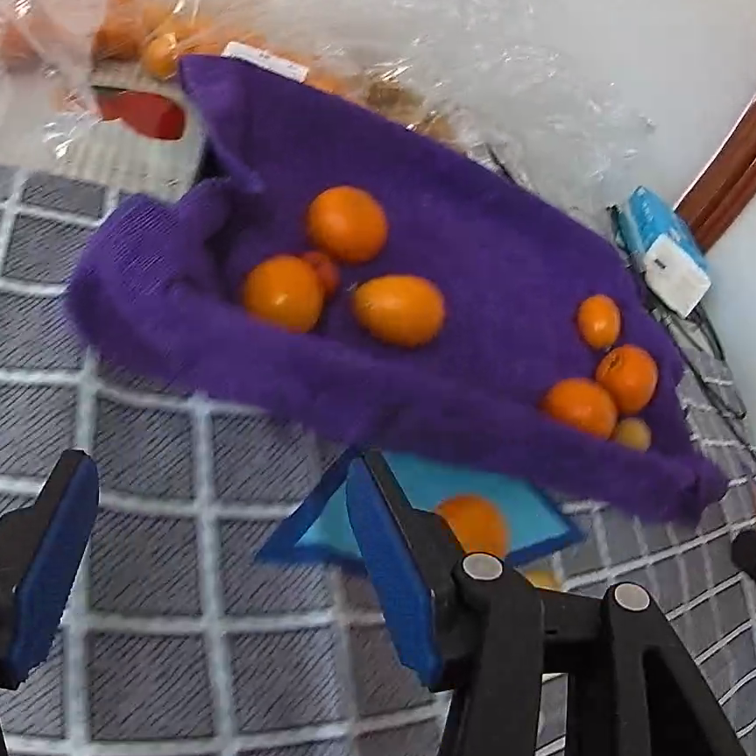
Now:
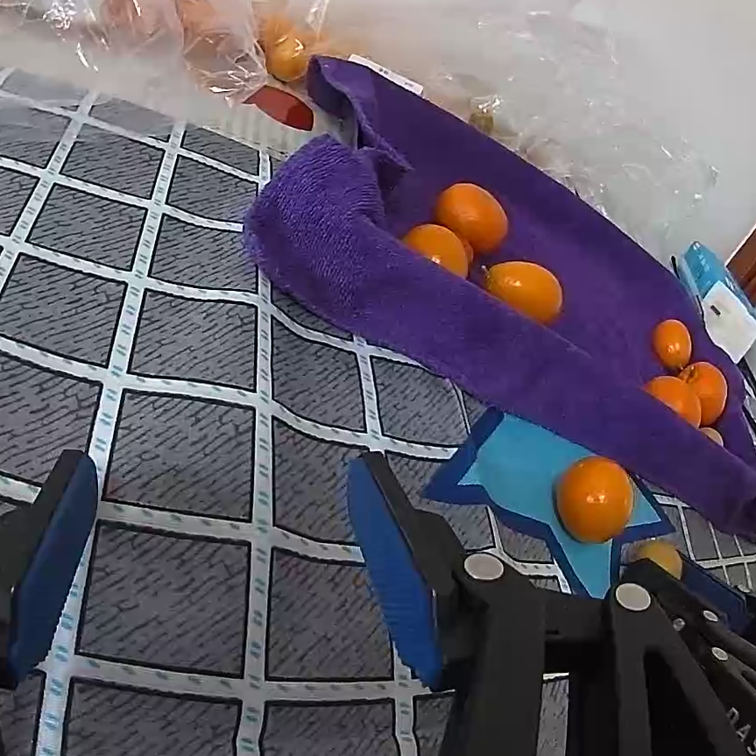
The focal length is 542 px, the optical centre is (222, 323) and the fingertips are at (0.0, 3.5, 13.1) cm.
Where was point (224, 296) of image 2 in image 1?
[48, 379]
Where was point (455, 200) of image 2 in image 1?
[326, 209]
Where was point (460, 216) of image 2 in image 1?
[331, 228]
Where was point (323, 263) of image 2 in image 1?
[143, 334]
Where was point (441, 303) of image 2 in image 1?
[267, 365]
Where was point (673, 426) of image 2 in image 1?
[571, 442]
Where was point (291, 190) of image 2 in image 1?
[103, 262]
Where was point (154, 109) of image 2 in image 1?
out of view
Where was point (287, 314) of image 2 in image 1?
[117, 383]
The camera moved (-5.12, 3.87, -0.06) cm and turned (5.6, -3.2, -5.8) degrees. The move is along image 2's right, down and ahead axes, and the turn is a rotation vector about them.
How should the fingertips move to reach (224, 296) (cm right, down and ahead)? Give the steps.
Match in image 1: (48, 379)
Lens distortion: small
Corrected for the turn = (48, 379) rotated by (-5.6, 3.2, 5.8) degrees = (71, 415)
Shift in x = 71 - 224 = -153 px
Pixels from centre = 71 - 222 = -151 px
Depth = (focal length · move right - pixels from centre · move ahead) / shift = (542 · (-5.12) - (-151) · (-0.06)) / (-153) = (-2775.04 - 9.06) / (-153) = -2784.1 / (-153) = 18.2 cm
Right of the camera = (x - centre x) · depth / focal length = (224 - 222) · 18.2 / 542 = 0.1 cm
Down from the camera = (y - centre y) · depth / focal length = (296 - 323) · 18.2 / 542 = -0.9 cm
From the fingertips = (right, down, depth) - fingertips = (0.1, -0.9, 18.2) - (0.0, 3.5, 13.1) = (0.1, -4.4, 5.1) cm
Is that point where the fingertips would close? no
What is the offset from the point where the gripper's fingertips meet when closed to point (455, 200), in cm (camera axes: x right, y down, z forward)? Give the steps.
Match in image 1: (326, 209)
Lens distortion: too large to triangulate
Depth ≈ 24.7 cm
Right of the camera ≈ 11.6 cm
Down from the camera ≈ -6.2 cm
From the fingertips = (right, down, depth) - fingertips = (11.6, -6.2, 24.7) - (0.0, 3.5, 13.1) = (11.6, -9.7, 11.6) cm
Is that point where the fingertips would close? no
